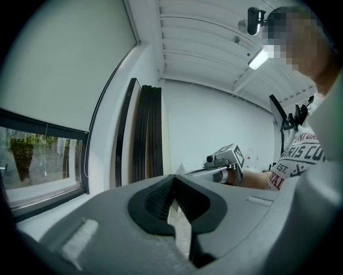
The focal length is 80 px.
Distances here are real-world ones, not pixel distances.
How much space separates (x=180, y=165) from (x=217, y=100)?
1741 mm

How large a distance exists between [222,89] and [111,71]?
225.2 cm

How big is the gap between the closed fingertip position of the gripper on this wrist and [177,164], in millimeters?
1523

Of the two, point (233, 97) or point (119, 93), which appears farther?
point (233, 97)

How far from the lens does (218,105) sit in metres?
1.73

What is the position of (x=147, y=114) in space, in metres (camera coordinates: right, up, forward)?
(-0.250, 0.224, 0.795)

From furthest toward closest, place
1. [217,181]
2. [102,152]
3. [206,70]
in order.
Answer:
[206,70] → [102,152] → [217,181]

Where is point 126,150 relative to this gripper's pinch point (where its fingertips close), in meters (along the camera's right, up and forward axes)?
(-0.445, -0.081, 0.595)

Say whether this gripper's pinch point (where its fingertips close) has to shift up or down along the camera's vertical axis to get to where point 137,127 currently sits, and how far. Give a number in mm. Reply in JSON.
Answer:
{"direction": "up", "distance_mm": 138}

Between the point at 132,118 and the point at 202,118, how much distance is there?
4.621 ft

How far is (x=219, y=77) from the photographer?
151.0 centimetres

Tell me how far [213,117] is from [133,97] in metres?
1.62

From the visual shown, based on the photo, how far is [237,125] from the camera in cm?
164.4

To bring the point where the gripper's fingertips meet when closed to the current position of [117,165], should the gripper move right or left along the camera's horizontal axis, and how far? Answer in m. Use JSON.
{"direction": "left", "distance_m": 0.498}

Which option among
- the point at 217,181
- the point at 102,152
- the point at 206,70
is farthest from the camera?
the point at 206,70

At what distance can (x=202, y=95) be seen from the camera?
69.58 inches

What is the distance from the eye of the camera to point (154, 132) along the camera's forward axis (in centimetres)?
77.4

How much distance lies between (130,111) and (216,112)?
1.75 m

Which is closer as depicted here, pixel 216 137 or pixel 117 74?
pixel 117 74

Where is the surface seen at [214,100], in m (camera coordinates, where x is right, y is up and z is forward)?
(1.036, 0.860, 1.747)

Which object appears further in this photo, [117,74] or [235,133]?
[235,133]

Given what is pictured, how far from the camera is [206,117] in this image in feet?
5.51

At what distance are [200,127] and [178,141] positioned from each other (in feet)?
1.74

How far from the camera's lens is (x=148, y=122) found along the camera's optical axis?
0.79m

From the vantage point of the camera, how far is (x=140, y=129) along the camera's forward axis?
30.43 inches

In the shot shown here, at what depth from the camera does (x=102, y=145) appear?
609 millimetres

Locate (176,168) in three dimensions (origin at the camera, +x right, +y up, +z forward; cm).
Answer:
(7.9, -65.2, 153.2)
